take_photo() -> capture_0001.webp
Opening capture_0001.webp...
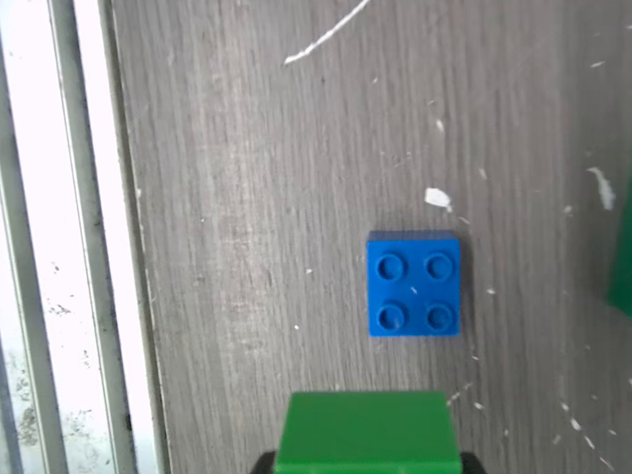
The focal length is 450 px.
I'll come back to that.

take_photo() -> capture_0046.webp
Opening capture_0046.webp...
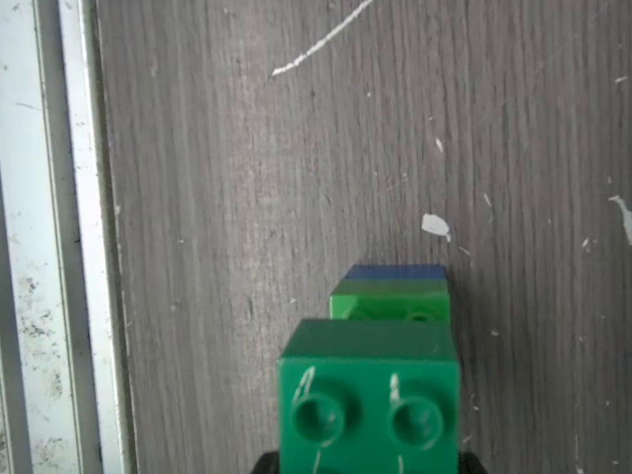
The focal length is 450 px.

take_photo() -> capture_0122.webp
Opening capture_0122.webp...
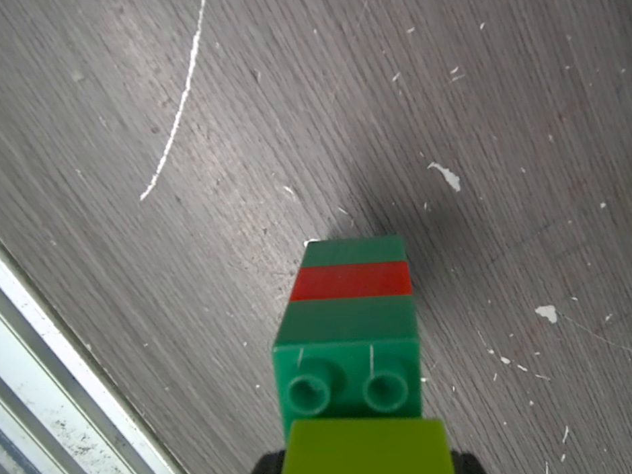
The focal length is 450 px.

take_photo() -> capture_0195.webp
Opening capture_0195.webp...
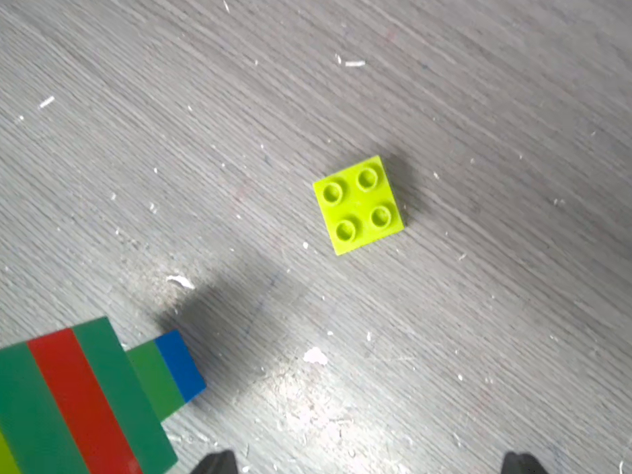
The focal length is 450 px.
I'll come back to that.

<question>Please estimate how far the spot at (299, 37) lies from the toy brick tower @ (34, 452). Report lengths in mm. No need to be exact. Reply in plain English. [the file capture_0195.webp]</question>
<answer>Approximately 179 mm.</answer>
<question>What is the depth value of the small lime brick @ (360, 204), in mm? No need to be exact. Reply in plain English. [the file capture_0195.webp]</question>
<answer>I'd say 192 mm.</answer>
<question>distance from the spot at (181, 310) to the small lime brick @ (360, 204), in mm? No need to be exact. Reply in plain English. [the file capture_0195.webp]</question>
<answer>I'd say 107 mm.</answer>
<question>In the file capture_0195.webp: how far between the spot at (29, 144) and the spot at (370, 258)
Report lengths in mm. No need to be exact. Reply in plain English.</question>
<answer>About 189 mm, straight-line.</answer>
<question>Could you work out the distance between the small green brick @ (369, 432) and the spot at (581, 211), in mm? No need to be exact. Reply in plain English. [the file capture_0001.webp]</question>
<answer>Approximately 124 mm.</answer>
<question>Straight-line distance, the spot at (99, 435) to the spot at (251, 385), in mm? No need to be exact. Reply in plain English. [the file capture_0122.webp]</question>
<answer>Roughly 80 mm in a straight line.</answer>
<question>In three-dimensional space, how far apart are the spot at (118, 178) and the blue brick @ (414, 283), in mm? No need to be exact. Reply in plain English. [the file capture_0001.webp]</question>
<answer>Close to 120 mm.</answer>
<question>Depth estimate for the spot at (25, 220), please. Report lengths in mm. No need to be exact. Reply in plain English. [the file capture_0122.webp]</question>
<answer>About 205 mm.</answer>
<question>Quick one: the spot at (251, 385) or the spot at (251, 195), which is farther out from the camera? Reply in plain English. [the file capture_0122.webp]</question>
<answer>The spot at (251, 385), I'd say.</answer>
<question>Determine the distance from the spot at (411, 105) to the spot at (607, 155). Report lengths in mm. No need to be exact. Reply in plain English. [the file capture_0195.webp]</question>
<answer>About 89 mm, straight-line.</answer>
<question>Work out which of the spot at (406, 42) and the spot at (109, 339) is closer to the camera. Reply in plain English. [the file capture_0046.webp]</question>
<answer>That would be the spot at (406, 42).</answer>
